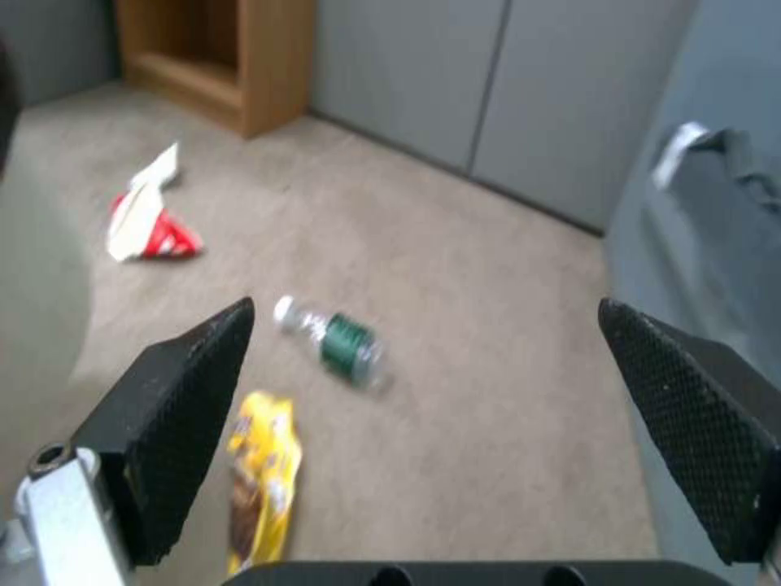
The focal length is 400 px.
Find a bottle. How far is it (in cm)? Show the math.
Position in the image: (334, 341)
Edges: (276, 303), (387, 373)
Span in pixels = √((387 - 276)² + (373 - 303)²) = 131 px
Physical span ≈ 18.2 cm
Distance = focal length × physical span / span in pixels = 400 × 18.2 / 131 = 55.6 cm
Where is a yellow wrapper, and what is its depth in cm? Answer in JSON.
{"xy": [260, 479], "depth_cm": 40.3}
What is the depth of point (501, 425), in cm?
54.0
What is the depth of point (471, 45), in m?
1.057
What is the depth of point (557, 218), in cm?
114.2
